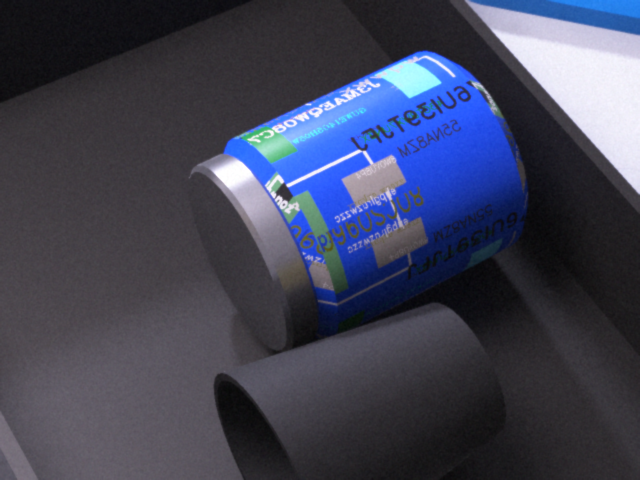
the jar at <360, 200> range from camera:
57 cm.
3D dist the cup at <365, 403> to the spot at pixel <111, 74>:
26 cm.
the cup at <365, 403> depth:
53 cm.
